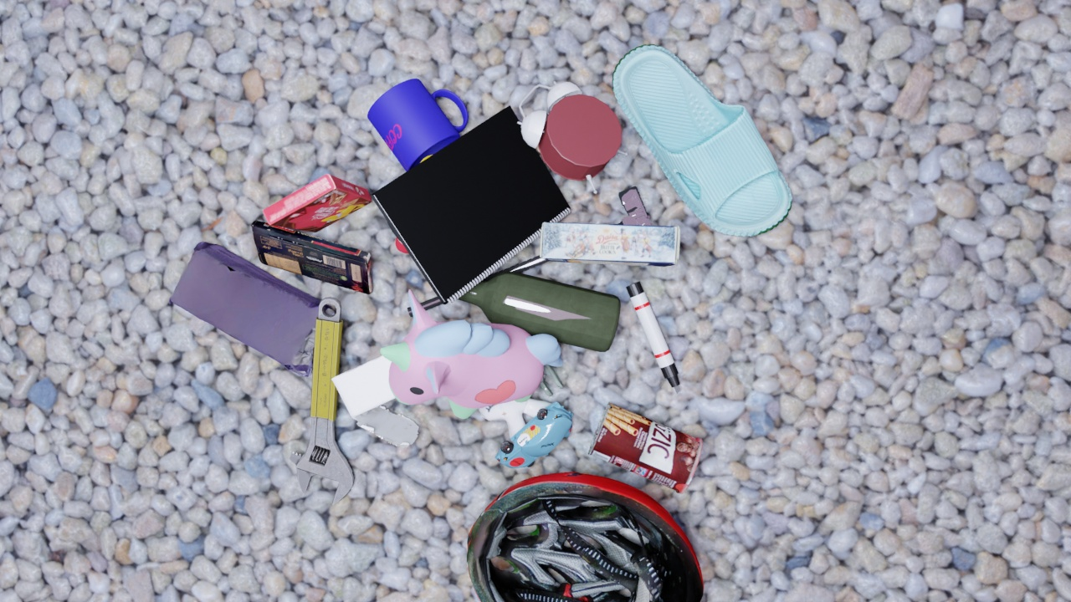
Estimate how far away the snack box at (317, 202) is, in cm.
92.1
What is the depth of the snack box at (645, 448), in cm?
92.7
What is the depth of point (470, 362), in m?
0.792
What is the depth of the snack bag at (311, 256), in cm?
96.1
